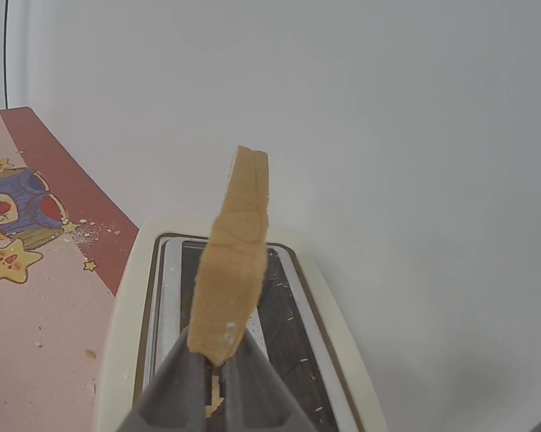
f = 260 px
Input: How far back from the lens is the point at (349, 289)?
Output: 211 mm
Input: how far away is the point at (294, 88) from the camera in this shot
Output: 185 mm
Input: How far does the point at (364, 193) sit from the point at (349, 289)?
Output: 79 mm
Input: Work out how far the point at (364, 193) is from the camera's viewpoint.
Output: 182 mm
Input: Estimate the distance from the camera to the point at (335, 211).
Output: 198 mm
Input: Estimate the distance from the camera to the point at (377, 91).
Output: 157 mm
